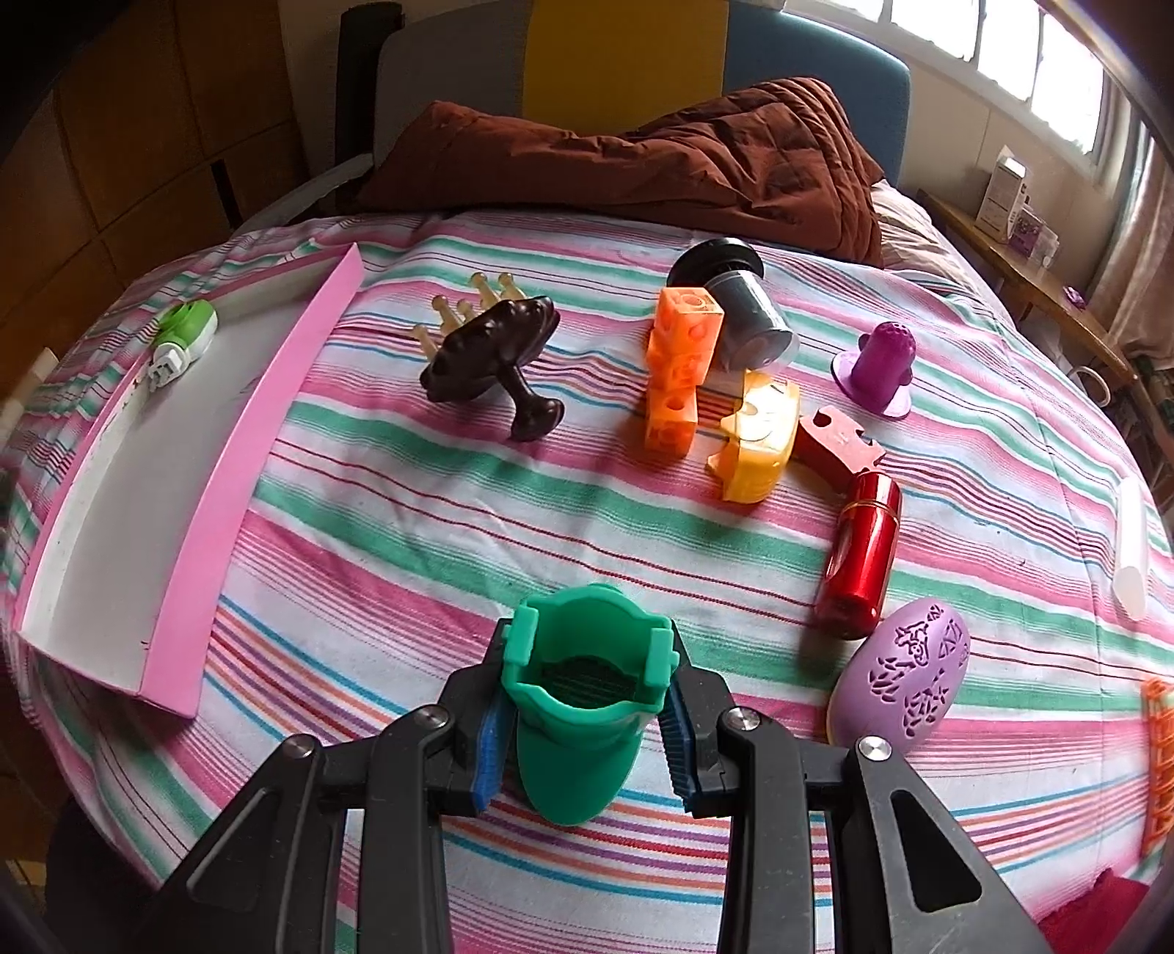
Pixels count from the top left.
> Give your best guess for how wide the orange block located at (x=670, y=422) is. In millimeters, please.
approx. 20 mm
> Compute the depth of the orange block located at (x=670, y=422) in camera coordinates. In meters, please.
approx. 0.172 m
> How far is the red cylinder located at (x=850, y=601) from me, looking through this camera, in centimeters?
approx. 12.8 cm
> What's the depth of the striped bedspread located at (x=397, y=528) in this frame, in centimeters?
approx. 15.9 cm
